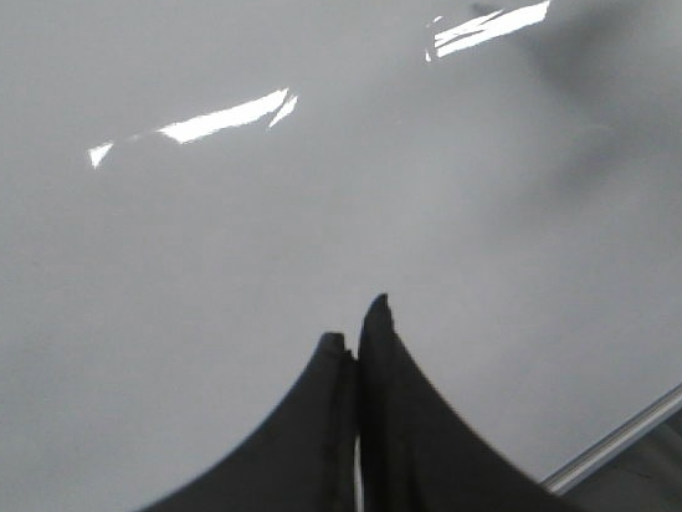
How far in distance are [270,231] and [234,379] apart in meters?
0.082

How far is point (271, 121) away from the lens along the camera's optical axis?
0.331 metres

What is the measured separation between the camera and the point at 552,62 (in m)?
0.392

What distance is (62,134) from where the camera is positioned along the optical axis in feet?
0.968

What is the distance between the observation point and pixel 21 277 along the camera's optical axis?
0.293 metres

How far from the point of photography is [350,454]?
0.091 meters

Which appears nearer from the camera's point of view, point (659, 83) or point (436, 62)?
point (436, 62)

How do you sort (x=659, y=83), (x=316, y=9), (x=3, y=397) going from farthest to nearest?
(x=659, y=83), (x=316, y=9), (x=3, y=397)

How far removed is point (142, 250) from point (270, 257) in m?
0.066

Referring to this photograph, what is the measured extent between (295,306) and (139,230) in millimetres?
92

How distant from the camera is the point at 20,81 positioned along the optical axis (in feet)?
0.941

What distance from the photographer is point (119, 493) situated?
1.036ft

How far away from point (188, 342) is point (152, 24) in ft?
0.531

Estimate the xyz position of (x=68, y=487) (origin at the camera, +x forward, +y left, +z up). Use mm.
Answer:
(307, 132, -112)

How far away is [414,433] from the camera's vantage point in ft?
0.274

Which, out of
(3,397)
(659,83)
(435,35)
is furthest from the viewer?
(659,83)

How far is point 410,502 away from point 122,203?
26.9cm

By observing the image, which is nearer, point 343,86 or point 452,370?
point 343,86

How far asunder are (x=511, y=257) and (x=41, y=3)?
0.975 feet

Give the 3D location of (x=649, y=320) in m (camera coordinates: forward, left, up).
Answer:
(0.447, -0.227, -0.047)

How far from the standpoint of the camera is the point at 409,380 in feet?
0.328

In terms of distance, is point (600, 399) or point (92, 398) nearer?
point (92, 398)

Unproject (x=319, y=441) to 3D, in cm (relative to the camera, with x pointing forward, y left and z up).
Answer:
(8.1, 0.3, -2.4)
